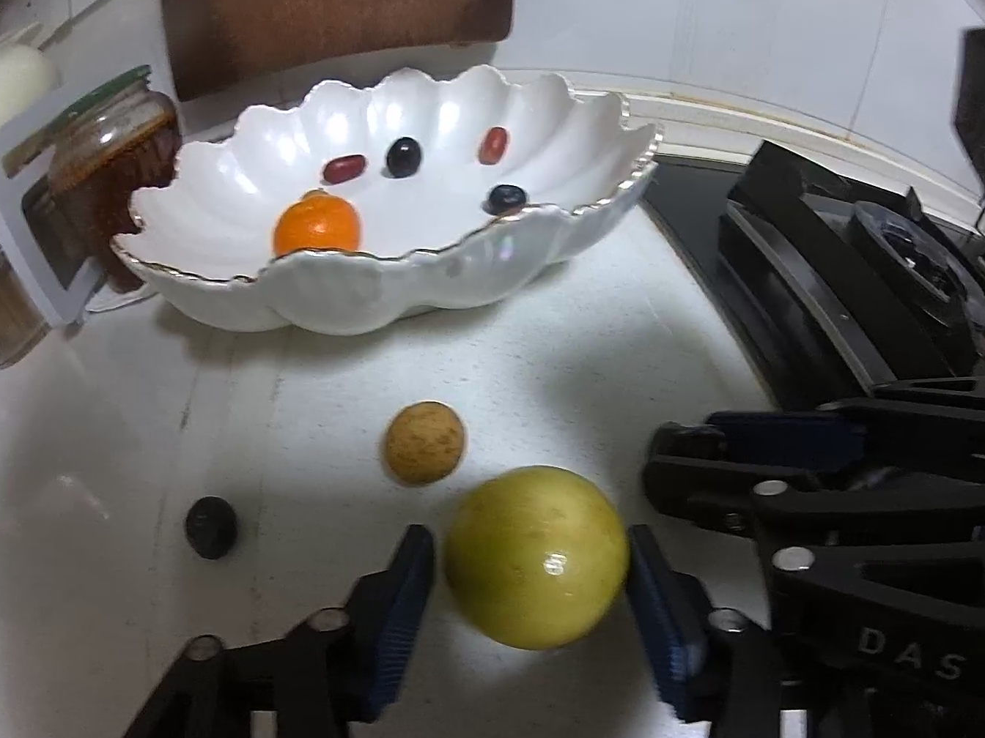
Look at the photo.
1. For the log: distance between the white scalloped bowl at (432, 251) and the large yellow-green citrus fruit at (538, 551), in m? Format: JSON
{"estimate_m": 0.088}
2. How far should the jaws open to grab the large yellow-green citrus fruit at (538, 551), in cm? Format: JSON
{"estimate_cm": 4.3}
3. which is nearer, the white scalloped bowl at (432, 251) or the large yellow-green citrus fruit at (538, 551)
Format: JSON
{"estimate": "large yellow-green citrus fruit"}
